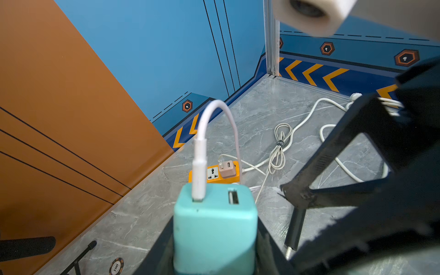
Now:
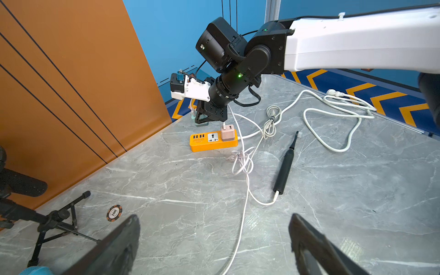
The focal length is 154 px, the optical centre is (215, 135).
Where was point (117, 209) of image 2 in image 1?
[118, 263]
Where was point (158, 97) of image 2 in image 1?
[154, 132]
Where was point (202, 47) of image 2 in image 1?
moved
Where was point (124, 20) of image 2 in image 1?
[100, 70]
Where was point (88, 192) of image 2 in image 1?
[94, 242]
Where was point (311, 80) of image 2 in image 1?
[329, 81]
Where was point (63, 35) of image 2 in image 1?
[40, 102]
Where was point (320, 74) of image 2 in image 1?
[340, 74]
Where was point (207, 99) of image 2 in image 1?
moved
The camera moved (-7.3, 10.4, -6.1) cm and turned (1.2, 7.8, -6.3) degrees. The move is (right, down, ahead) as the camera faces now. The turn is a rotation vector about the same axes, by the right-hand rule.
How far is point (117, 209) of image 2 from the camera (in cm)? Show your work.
Match in image 1: (118, 263)
Lens distortion: small, but non-square pixels can throw off triangulation
Depth ≈ 42.2 cm
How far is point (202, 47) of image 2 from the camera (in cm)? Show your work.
Match in image 1: it moved, so can't triangulate
Depth ≈ 29.1 cm
